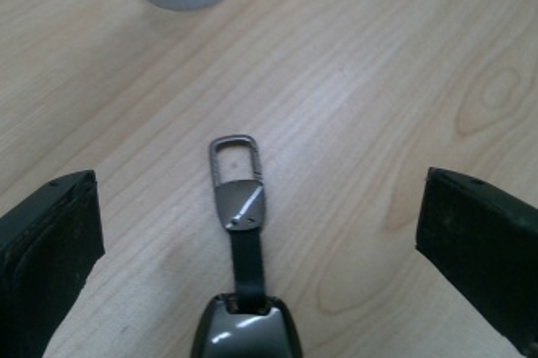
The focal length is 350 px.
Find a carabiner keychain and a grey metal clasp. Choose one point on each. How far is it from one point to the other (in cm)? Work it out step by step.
Carabiner keychain: pixel (247, 329), depth ≈ 11.8 cm
Grey metal clasp: pixel (240, 193), depth ≈ 14.3 cm
Gap in the image plane ≈ 4.4 cm
Depth gap = 14.3 - 11.8 = 2.5 cm
Total distance = sqrt(gap in the image plane^2 + depth gap^2) = sqrt(4.4^2 + 2.5^2) = 5.1 cm
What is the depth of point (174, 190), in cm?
15.4
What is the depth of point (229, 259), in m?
0.144
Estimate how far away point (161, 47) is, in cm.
17.8
